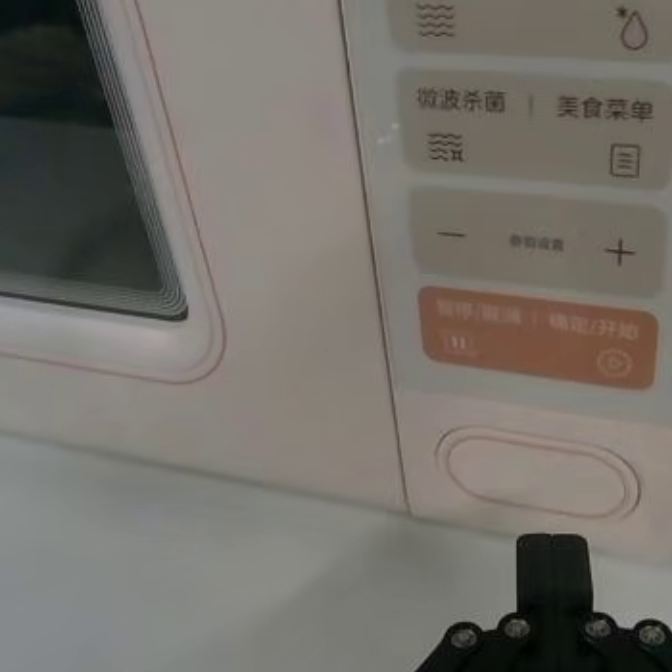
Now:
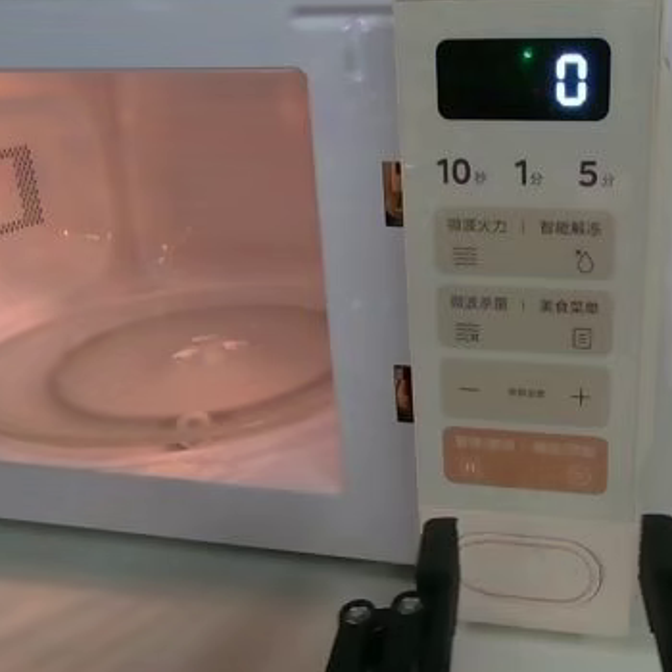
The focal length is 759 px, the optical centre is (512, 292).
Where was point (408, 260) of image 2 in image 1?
[349, 27]
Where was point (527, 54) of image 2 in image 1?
out of view
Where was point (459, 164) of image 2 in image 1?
out of view
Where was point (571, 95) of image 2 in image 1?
out of view
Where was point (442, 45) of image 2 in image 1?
out of view
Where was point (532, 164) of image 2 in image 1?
out of view
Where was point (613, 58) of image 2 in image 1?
out of view
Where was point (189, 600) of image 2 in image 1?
[140, 470]
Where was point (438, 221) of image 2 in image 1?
out of view
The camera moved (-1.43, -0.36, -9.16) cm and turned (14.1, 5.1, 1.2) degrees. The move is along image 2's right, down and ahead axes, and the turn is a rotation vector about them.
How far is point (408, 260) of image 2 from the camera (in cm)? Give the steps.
Same point in image 1: (349, 27)
Lens distortion: small
Corrected for the turn = (349, 27) rotated by (-14.1, -5.1, -1.2) degrees = (284, 224)
Parallax in x = 284 - 408 = -124 px
Pixels from centre = 284 - 512 = -228 px
Depth = (focal length × move right - pixels from centre × move ahead) / parallax = (759 × (-1.43) - (-228) × (-9.16)) / (-124) = (-1085.37 - 2088.48) / (-124) = -3173.85 / (-124) = 25.6 cm
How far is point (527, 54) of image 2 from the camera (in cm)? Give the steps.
Same point in image 1: out of view, so can't triangulate
Depth ≈ 22.4 cm
